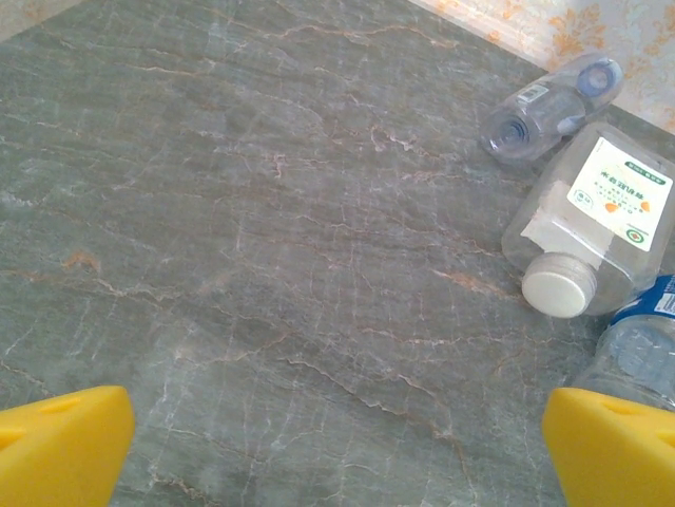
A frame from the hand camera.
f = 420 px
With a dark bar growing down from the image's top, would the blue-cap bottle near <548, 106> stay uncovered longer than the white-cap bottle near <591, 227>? No
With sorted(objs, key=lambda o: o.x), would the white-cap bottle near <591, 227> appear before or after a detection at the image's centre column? After
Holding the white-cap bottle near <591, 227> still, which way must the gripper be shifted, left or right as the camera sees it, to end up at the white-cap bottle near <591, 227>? Right
